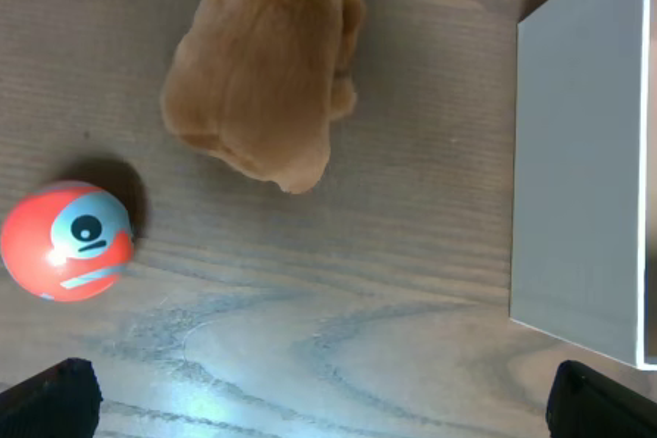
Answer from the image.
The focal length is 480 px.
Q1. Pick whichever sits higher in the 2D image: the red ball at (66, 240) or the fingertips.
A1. The red ball at (66, 240)

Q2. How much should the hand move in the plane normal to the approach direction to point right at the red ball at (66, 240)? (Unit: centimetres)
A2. 11.3 cm to the left and 3.1 cm down

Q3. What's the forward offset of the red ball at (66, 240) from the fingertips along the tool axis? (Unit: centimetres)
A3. About 11.6 cm

